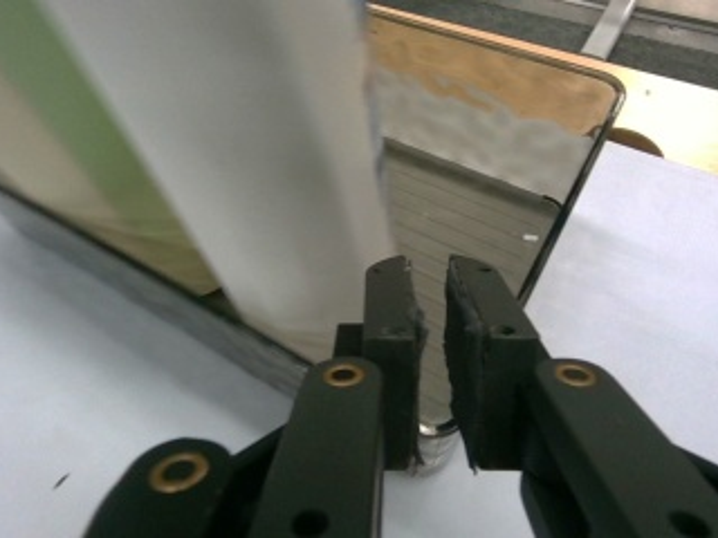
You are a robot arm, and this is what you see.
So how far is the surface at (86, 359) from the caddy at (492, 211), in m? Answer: About 0.204 metres.
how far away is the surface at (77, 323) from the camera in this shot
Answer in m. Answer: About 0.236 metres.
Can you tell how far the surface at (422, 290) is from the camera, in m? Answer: About 0.224 metres.
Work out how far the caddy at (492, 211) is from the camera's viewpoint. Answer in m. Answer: About 0.243 metres.
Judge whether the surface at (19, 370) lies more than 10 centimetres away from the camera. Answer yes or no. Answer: Yes.
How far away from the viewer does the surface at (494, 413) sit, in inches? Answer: About 3.0 inches.
